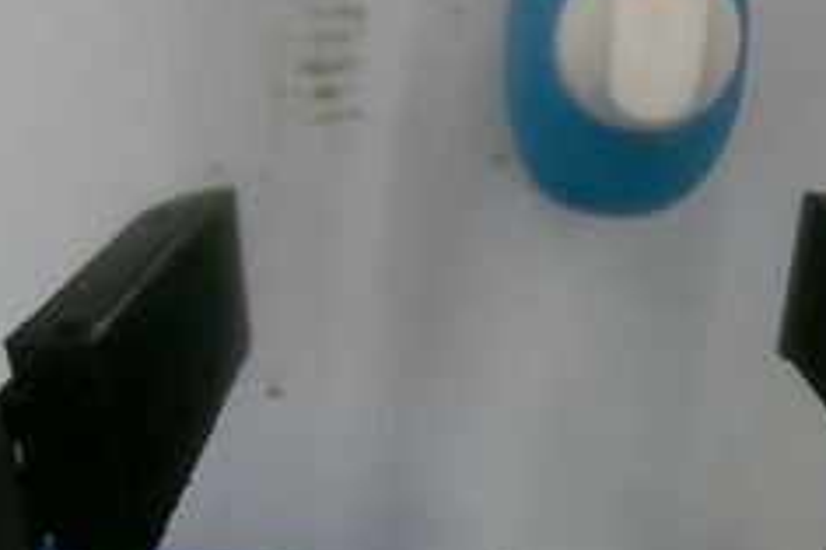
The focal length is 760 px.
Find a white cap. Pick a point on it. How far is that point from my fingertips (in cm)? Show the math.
Where the fingertips would meet: at (506, 261), depth ≈ 11.4 cm
White cap: at (649, 15), depth ≈ 13.0 cm
Ahead = object depth - fingertip depth = 13.0 - 11.4 = 1.6 cm
Right of the fingertips ≈ 2.6 cm
Down from the fingertips ≈ -4.1 cm
Distance = √(ahead² + right² + down²) = √(1.6² + 2.6² + (-4.1)²) = 5.1 cm
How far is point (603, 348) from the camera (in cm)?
33.2
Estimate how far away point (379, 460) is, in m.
0.344
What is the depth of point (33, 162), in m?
0.346
